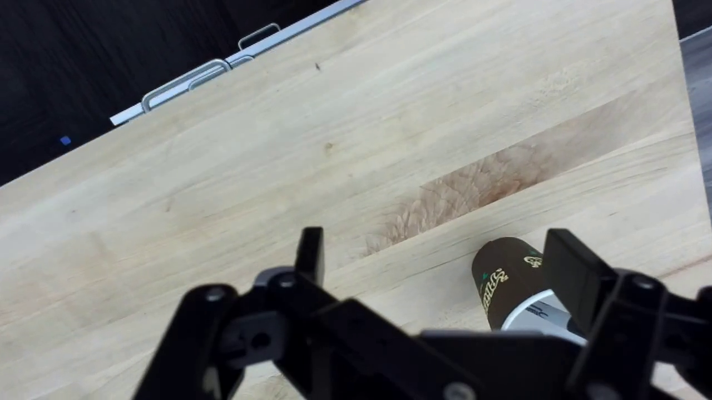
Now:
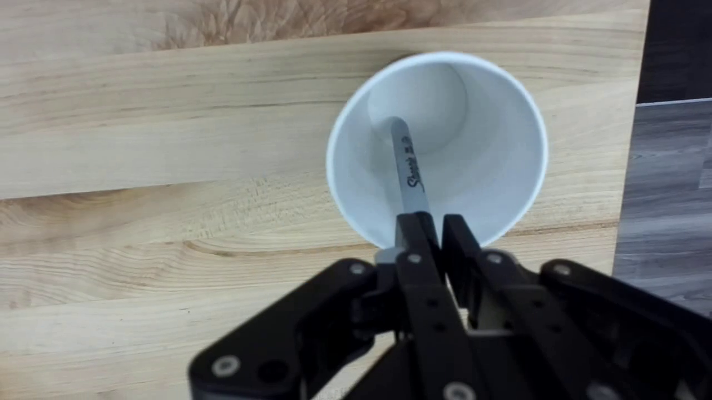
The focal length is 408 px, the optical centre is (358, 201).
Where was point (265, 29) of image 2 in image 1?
[428, 222]
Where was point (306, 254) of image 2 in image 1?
hidden
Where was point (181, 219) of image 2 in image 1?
hidden
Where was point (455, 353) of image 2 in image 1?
on the gripper
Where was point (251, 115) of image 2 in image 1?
[431, 273]
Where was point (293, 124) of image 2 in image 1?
[460, 270]
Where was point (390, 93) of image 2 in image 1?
[522, 231]
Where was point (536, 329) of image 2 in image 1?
on the gripper
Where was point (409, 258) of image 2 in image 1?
on the gripper
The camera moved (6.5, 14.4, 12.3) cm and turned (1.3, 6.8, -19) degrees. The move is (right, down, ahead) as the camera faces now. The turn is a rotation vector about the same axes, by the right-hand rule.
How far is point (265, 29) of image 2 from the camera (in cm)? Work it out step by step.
In image 1: (428, 222)
Lens distortion: small
Without the rotation = (428, 222) rotated by (-1.3, -6.8, 19) degrees = (368, 244)
Shift in y = 244 - 29 = 215 px
Pixels from centre = 244 - 201 = 43 px
Depth = (focal length * move down - pixels from centre * move ahead) / shift = (408 * 14.4 - 43 * 12.3) / 215 = (5875.2 - 528.9) / 215 = 5346.3 / 215 = 24.9 cm
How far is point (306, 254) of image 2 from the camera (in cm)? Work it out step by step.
In image 1: hidden, so can't triangulate
Depth by eye ≈ 29.9 cm
